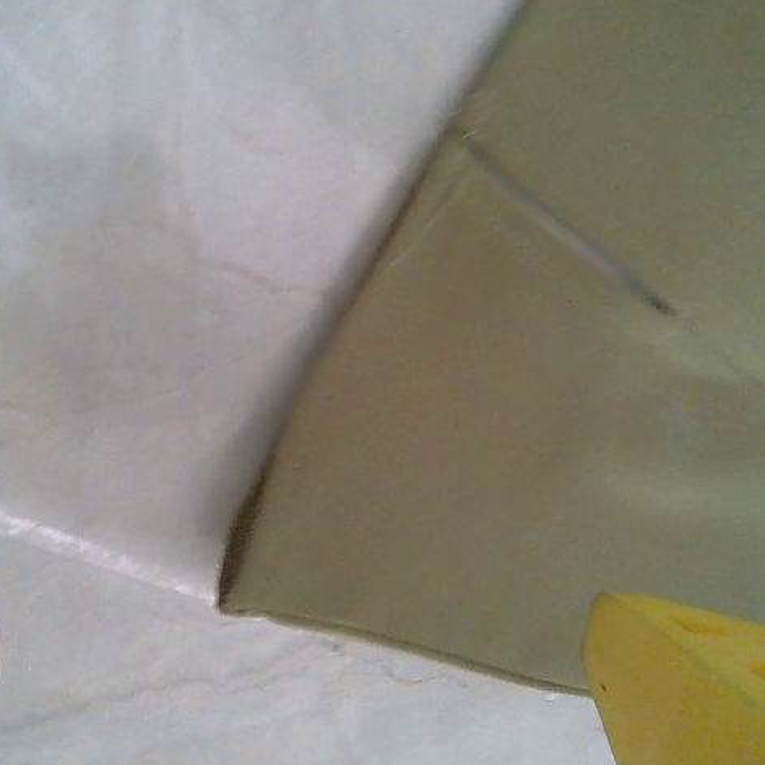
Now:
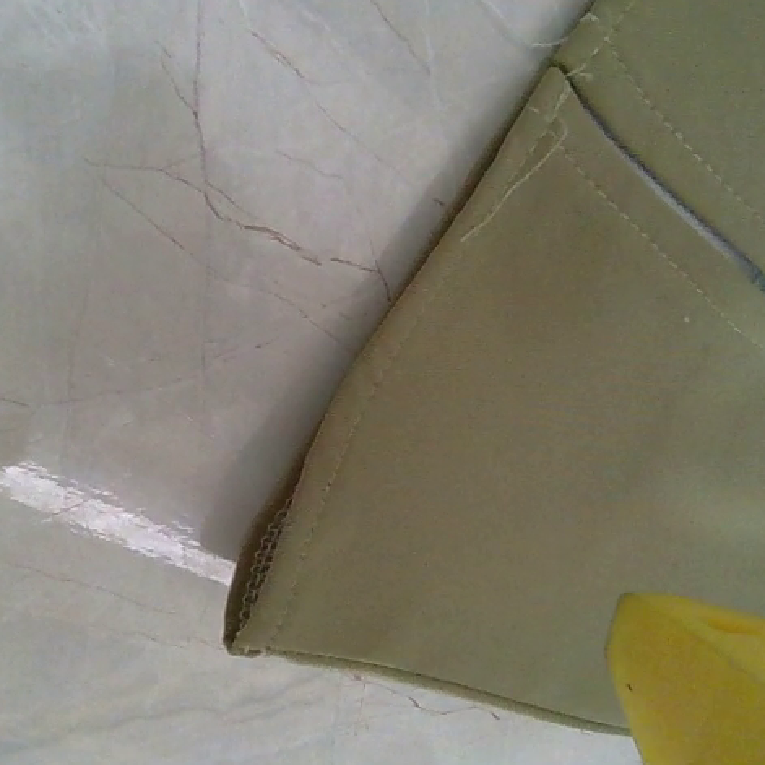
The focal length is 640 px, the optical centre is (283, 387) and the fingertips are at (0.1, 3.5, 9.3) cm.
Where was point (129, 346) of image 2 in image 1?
[130, 364]
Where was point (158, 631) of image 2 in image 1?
[161, 608]
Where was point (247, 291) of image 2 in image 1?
[224, 315]
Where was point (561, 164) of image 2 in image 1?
[466, 205]
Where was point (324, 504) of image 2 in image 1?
[294, 486]
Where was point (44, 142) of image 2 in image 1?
[59, 208]
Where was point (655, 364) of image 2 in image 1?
[562, 363]
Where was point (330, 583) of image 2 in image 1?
[305, 559]
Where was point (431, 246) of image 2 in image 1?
[366, 275]
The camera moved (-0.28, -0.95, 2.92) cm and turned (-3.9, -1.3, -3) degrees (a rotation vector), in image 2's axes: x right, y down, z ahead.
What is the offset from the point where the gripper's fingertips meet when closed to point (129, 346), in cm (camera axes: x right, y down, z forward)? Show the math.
In image 1: (130, 364)
Lens distortion: small
Without the rotation = (130, 364) rotated by (3.9, 1.3, 3) degrees = (147, 313)
Shift in y = 313 - 346 = -33 px
Pixels from centre = 313 - 387 = -74 px
Depth = (focal length * move down - pixels from centre * move ahead) / shift = (640 * (-0.95) - (-74) * 2.92) / (-33) = (-608 - (-216.08)) / (-33) = -391.92 / (-33) = 11.9 cm
Right of the camera = (x - centre x) * depth / focal length = (129 - 283) * 11.9 / 640 = -2.9 cm
Down from the camera = (y - centre y) * depth / focal length = (346 - 387) * 11.9 / 640 = -0.8 cm
From the fingertips = (right, down, depth) - fingertips = (-2.9, -0.8, 11.9) - (0.1, 3.5, 9.3) = (-3.0, -4.3, 2.6) cm
Is that point where the fingertips would close? no
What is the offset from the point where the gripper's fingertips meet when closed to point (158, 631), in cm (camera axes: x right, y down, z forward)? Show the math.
In image 1: (161, 608)
Lens distortion: small
Without the rotation = (161, 608) rotated by (3.9, 1.3, 3) degrees = (168, 553)
Shift in y = 553 - 631 = -78 px
Pixels from centre = 553 - 387 = 166 px
Depth = (focal length * move down - pixels from centre * move ahead) / shift = (640 * (-0.95) - 166 * 2.92) / (-78) = (-608 - 484.72) / (-78) = -1092.72 / (-78) = 14.0 cm
Right of the camera = (x - centre x) * depth / focal length = (158 - 283) * 14.0 / 640 = -2.7 cm
Down from the camera = (y - centre y) * depth / focal length = (631 - 387) * 14.0 / 640 = 5.3 cm
From the fingertips = (right, down, depth) - fingertips = (-2.7, 5.3, 14.0) - (0.1, 3.5, 9.3) = (-2.8, 1.8, 4.7) cm
Is that point where the fingertips would close? no
